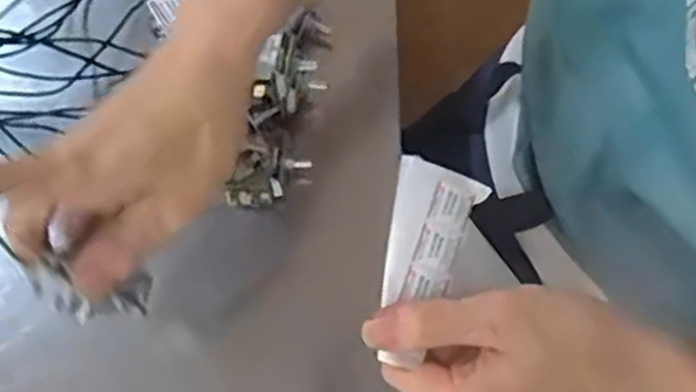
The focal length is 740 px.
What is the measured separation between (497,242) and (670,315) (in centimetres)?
11.5

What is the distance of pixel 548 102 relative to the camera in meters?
0.441

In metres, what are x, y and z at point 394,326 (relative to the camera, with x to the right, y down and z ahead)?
(0.022, 0.062, 0.348)

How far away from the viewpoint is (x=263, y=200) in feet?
1.554

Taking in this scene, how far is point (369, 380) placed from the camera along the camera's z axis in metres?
0.546

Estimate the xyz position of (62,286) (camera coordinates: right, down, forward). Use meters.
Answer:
(-0.137, 0.044, 0.354)

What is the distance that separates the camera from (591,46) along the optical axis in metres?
0.397

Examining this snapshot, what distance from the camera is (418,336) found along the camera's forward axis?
34.5 cm

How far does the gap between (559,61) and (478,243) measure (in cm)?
12.7

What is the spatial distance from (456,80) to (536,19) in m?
0.112

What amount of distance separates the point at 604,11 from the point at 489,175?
0.174 metres

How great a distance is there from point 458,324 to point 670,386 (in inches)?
4.19

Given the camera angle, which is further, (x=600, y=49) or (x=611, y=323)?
(x=600, y=49)

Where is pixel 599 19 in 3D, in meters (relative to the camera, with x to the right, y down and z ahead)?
(0.131, -0.092, 0.385)

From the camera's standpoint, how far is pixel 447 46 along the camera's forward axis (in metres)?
0.530

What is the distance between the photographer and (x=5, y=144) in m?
0.462

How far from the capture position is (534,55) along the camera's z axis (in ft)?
1.471

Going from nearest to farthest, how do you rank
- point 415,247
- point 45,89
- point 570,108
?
point 415,247 < point 570,108 < point 45,89

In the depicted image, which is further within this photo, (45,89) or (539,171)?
(45,89)

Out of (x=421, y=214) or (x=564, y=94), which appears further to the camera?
(x=564, y=94)

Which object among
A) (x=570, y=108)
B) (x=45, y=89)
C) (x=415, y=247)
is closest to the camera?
(x=415, y=247)

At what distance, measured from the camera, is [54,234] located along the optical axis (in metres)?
0.371

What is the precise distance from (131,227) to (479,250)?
0.557 ft
